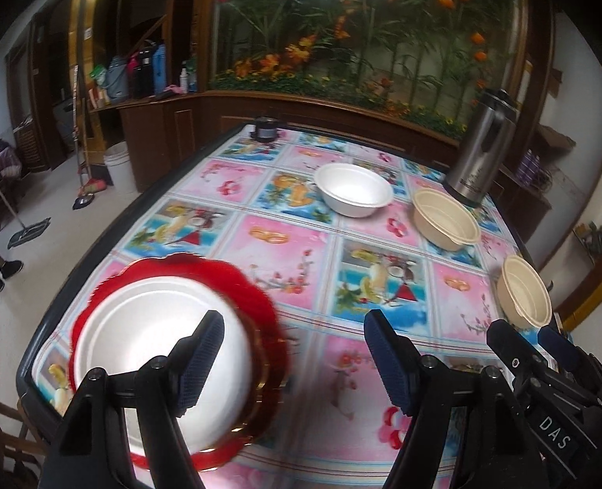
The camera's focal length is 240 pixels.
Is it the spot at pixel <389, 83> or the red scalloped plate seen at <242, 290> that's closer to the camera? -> Of the spot at pixel <389, 83> and the red scalloped plate seen at <242, 290>, the lower depth value goes to the red scalloped plate seen at <242, 290>.
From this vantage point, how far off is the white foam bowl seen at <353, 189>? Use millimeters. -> The white foam bowl seen at <353, 189> sits 417 mm from the camera.
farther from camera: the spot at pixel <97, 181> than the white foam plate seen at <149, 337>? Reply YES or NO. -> YES
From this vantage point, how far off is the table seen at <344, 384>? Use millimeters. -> The depth of the table seen at <344, 384> is 199 mm.
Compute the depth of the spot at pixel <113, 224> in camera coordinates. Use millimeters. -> The spot at pixel <113, 224> is at a depth of 303 mm.
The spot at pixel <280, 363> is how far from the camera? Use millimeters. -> The distance from the camera to the spot at pixel <280, 363> is 176 mm.
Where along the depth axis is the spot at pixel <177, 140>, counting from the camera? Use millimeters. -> The spot at pixel <177, 140> sits 1292 mm from the camera.
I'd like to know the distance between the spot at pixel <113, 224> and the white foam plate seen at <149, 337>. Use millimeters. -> Straight-line distance, the spot at pixel <113, 224> to the white foam plate seen at <149, 337>: 239 mm.
